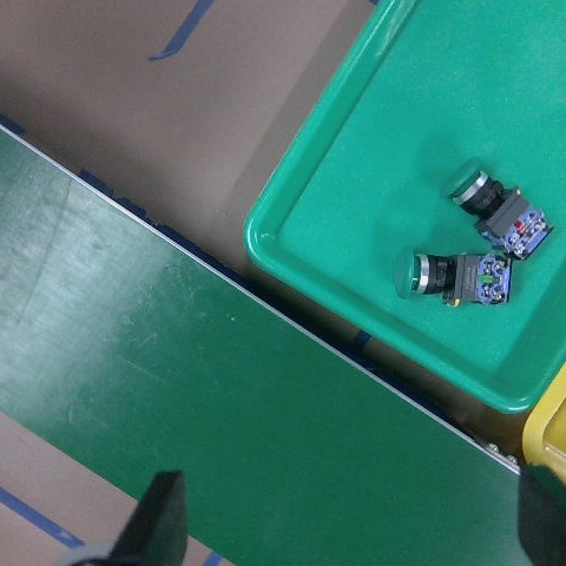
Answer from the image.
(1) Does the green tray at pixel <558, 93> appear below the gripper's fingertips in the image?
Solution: no
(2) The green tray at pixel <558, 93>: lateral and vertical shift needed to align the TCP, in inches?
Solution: right by 7.0, up by 6.8
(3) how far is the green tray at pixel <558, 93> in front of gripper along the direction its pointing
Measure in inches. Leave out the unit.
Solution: 10.9
